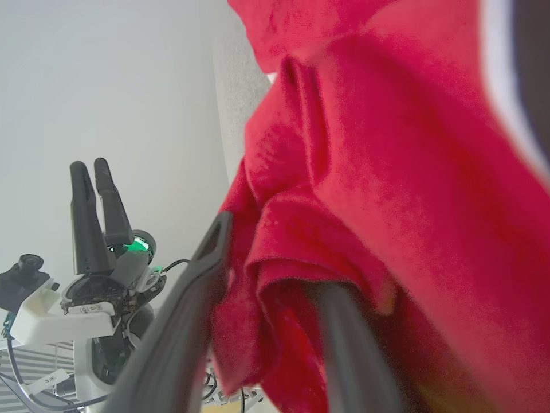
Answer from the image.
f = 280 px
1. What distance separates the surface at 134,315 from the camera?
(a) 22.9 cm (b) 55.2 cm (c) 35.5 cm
(a) 22.9 cm
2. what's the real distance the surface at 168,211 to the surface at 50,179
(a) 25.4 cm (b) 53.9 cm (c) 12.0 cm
(a) 25.4 cm
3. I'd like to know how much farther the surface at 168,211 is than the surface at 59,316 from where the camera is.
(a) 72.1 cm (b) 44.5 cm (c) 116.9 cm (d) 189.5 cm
(b) 44.5 cm
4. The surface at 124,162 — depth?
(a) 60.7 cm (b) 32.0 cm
(a) 60.7 cm
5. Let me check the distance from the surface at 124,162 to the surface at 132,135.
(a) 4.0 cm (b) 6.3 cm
(b) 6.3 cm
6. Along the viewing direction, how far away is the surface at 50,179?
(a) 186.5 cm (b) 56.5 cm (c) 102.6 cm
(b) 56.5 cm
